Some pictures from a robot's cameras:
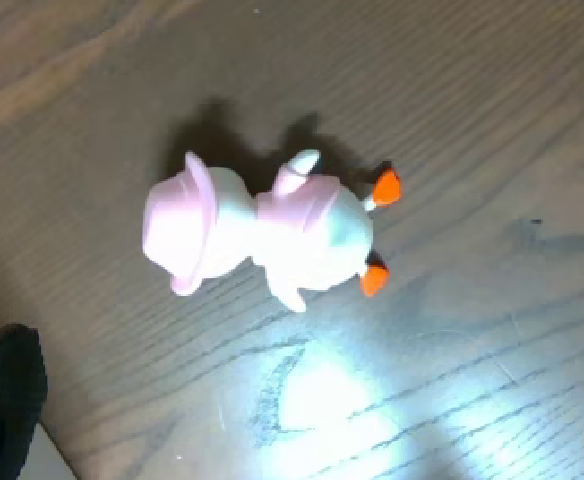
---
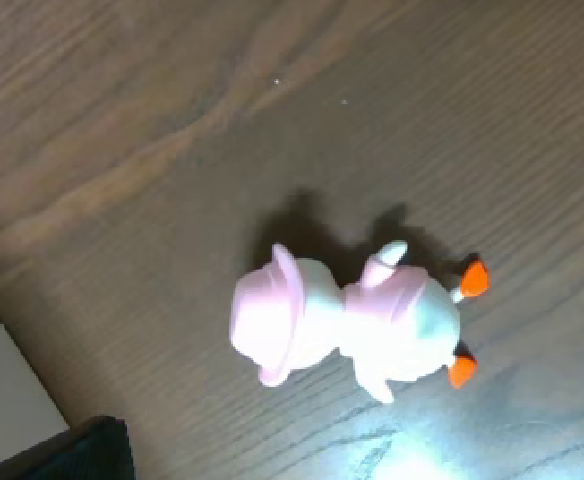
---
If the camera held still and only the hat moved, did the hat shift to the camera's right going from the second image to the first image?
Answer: No.
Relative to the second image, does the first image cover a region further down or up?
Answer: Down.
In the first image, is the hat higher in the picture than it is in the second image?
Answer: Yes.
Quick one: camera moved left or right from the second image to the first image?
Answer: Right.
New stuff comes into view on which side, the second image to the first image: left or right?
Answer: Right.
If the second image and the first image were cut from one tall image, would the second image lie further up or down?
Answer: Up.
